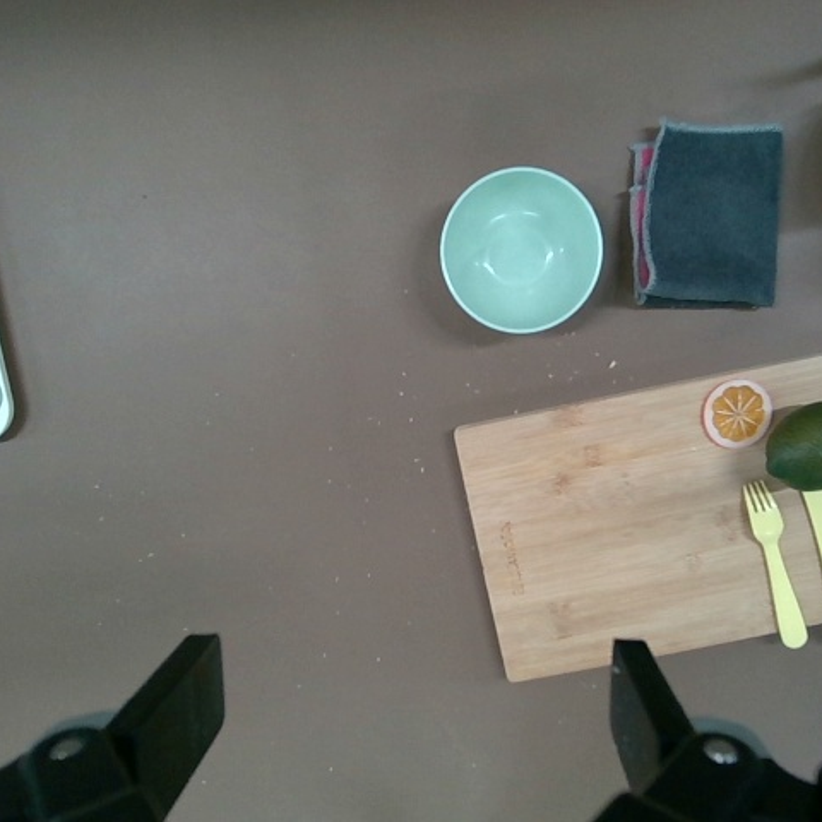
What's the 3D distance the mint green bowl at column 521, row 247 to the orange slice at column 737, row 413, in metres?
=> 0.222
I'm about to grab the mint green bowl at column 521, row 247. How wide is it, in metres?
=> 0.121
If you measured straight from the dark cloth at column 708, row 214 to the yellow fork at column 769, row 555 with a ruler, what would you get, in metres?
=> 0.289
